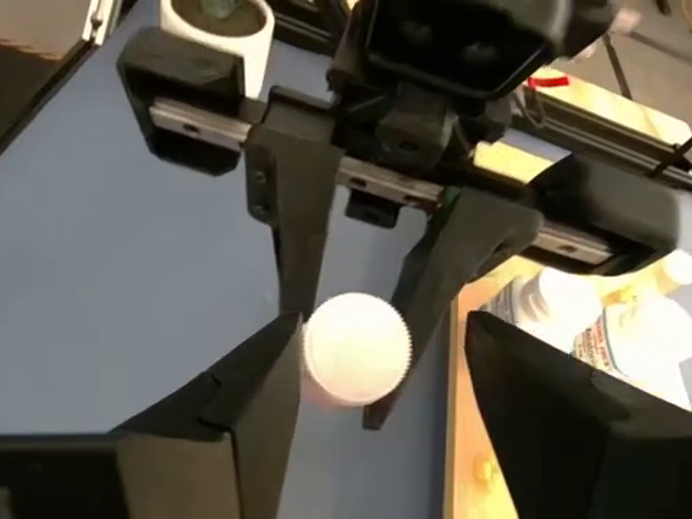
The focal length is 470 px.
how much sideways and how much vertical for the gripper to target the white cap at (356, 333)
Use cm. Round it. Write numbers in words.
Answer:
One centimetre left, zero centimetres up
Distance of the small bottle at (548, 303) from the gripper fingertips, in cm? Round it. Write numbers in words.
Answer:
Eighteen centimetres
